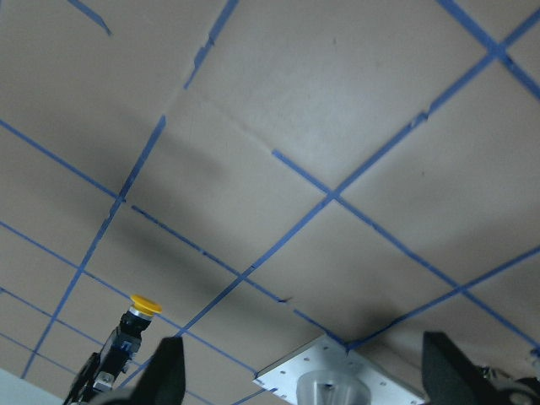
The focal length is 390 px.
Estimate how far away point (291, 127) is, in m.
0.486
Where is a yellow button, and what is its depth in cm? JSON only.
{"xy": [143, 304], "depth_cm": 53.3}
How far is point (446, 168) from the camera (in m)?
0.473
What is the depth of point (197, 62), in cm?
46.1
